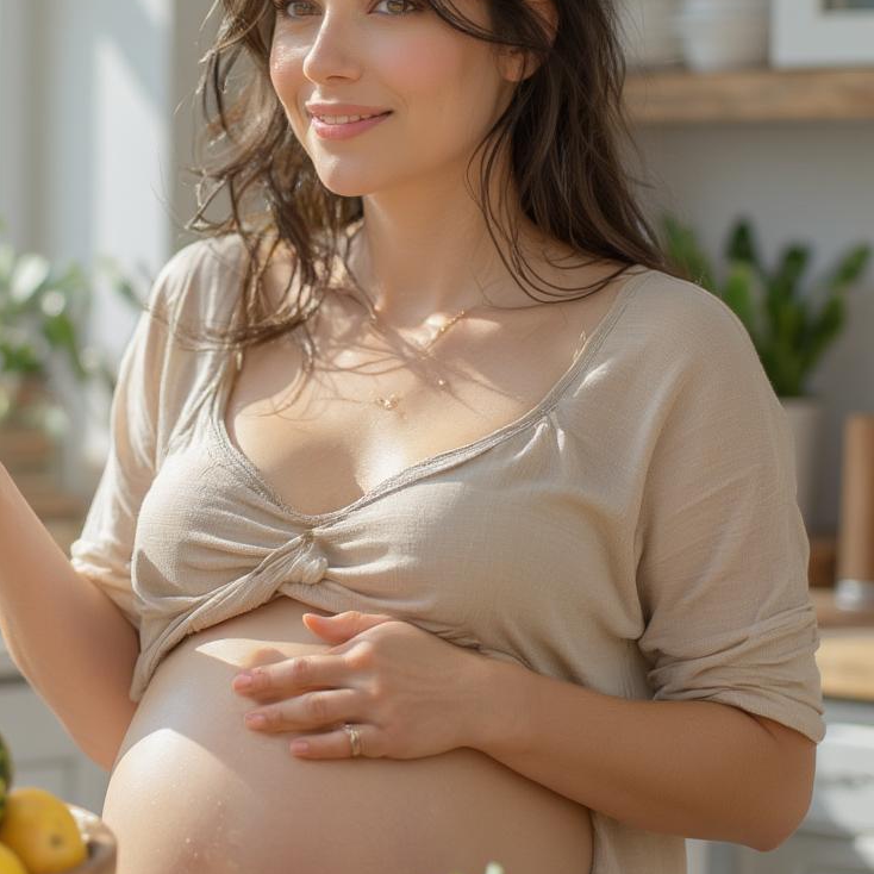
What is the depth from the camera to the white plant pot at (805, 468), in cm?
351.6
